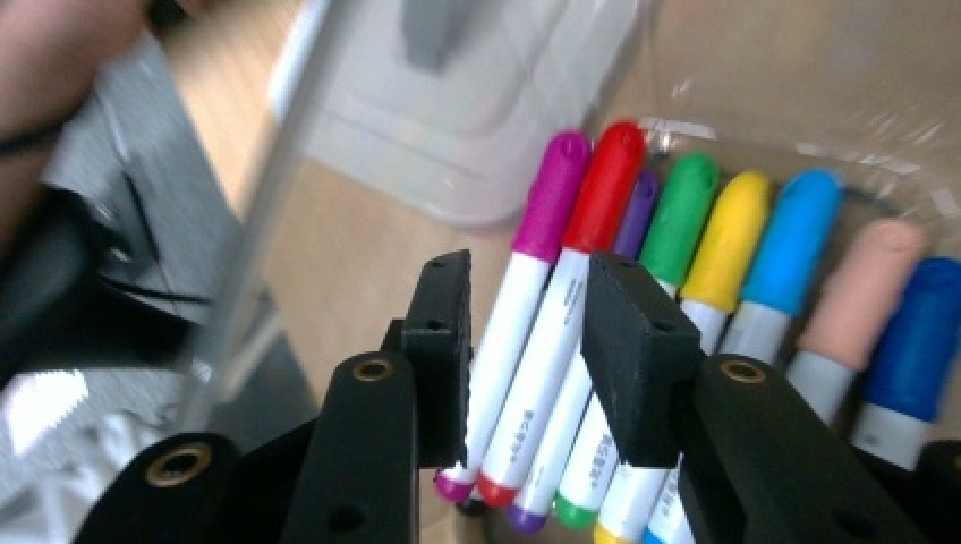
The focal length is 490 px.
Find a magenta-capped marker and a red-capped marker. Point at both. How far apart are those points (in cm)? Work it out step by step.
Magenta-capped marker: pixel (533, 261), depth: about 17.6 cm
Red-capped marker: pixel (574, 273), depth: about 17.0 cm
Offset across the image: about 1.4 cm
Depth offset = 17.6 - 17.0 = 0.6 cm
Straight-line distance = sqrt(offset across the image^2 + depth offset^2) = sqrt(1.4^2 + 0.6^2) = 1.5 cm
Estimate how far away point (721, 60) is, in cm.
19.0
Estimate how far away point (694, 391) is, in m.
0.07
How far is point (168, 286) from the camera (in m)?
1.20
